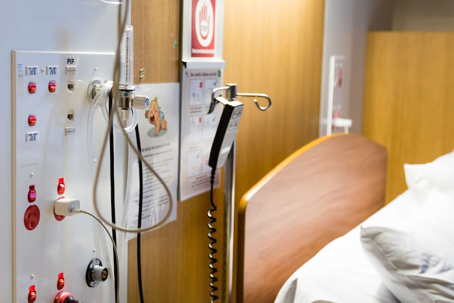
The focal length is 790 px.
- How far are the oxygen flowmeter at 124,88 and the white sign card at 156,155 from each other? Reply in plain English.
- ~0.8 feet
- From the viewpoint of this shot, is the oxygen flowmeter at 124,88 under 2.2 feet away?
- no
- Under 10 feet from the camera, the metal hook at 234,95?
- yes
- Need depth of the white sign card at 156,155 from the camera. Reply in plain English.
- Maybe 5.2 feet.
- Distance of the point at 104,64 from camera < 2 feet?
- no
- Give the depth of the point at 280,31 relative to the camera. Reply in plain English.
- It's 6.6 feet away.
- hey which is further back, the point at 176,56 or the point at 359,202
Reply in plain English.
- That's the point at 359,202.
